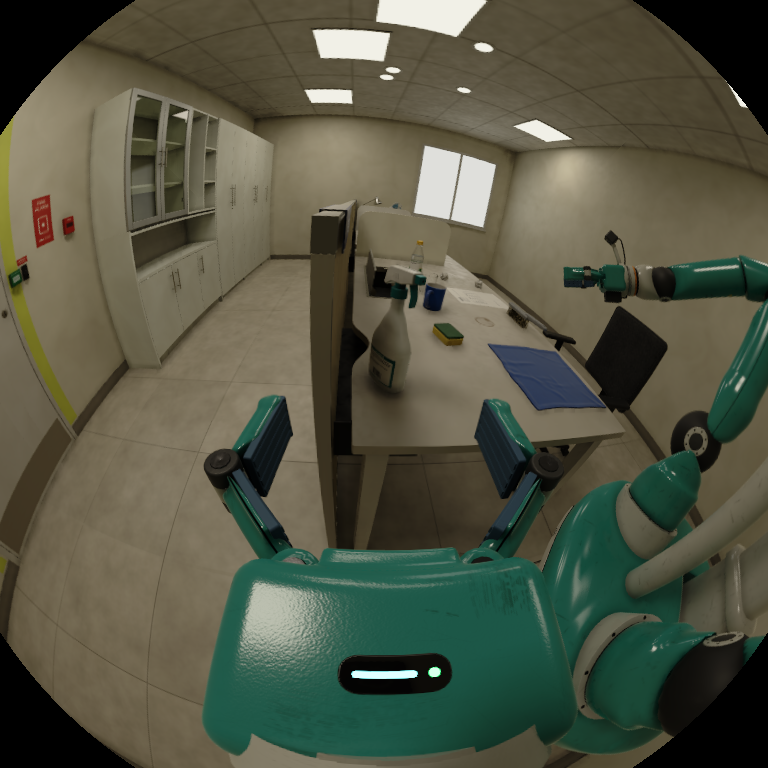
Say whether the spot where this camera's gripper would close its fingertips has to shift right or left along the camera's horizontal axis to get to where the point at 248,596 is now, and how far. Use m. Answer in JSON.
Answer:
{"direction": "left", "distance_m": 0.027}

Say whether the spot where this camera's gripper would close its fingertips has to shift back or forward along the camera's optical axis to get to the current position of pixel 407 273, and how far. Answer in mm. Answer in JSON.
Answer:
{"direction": "forward", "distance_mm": 327}

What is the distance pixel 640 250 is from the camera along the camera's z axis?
5.249ft

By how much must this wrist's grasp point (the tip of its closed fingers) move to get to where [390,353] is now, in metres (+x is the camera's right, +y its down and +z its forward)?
(0.013, -0.078, 0.419)

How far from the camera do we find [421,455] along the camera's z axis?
4.654ft

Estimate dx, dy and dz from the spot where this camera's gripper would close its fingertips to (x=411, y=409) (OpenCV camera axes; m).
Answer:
(0.058, 0.037, 0.443)

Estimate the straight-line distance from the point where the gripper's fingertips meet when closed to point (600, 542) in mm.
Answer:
435

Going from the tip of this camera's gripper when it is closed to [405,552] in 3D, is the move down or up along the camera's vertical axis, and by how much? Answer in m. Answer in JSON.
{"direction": "down", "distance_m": 0.022}

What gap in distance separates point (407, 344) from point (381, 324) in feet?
0.23

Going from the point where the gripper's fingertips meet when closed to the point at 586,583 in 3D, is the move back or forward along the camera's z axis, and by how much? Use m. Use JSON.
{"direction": "forward", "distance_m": 0.101}

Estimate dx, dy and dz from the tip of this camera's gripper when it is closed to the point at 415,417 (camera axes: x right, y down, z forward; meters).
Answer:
(0.064, 0.052, 0.426)

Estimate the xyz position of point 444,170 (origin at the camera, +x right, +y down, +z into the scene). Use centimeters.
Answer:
(101.0, -356.5, 356.2)

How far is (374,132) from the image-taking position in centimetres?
309.1

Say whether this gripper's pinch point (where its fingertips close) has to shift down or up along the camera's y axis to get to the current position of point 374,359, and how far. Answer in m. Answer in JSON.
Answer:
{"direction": "up", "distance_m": 0.070}

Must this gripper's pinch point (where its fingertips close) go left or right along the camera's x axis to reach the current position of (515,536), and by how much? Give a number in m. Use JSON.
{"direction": "right", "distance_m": 0.041}

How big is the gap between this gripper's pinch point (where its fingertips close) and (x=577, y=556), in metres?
0.39

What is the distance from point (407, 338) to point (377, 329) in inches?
2.85

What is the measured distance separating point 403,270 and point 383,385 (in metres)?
0.25

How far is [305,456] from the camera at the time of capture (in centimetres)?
131.7

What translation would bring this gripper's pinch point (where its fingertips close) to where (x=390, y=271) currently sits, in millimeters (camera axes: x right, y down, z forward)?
(12, -232, 364)
